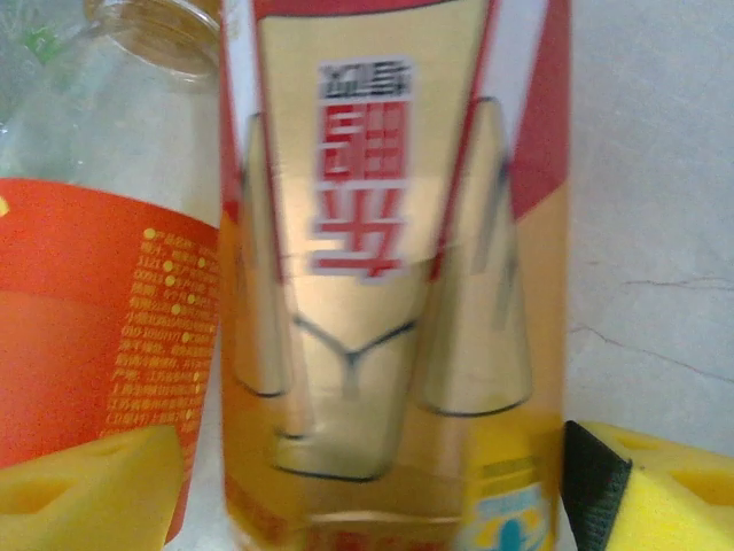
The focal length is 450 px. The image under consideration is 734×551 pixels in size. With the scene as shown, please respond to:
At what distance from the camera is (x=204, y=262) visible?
0.105m

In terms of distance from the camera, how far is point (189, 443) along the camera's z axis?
109mm

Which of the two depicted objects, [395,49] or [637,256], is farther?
[637,256]

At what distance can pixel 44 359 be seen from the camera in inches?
3.39

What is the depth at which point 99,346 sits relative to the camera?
0.089m

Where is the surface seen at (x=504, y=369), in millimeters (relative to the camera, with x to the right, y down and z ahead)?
(21, 13, 65)

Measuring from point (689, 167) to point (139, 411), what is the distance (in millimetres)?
146

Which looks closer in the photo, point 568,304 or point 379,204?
point 379,204

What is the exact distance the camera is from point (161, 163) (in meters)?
0.153

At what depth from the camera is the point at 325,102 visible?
0.067m

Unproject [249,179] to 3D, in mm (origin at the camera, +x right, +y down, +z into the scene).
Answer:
(-17, -15, 69)

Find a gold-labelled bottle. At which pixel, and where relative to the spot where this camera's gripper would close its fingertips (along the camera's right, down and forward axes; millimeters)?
(379, 230), offset (1, -42, -29)

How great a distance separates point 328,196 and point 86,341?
0.197ft

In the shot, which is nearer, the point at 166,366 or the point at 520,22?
the point at 520,22

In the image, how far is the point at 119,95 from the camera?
160 millimetres

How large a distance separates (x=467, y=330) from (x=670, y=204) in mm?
89

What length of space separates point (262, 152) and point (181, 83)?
0.109 metres

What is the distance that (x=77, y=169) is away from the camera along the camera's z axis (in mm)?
160
